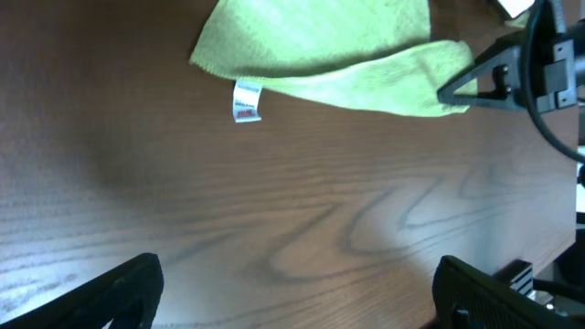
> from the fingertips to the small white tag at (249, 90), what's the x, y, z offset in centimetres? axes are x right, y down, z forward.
(-3.7, -9.5, 14.8)
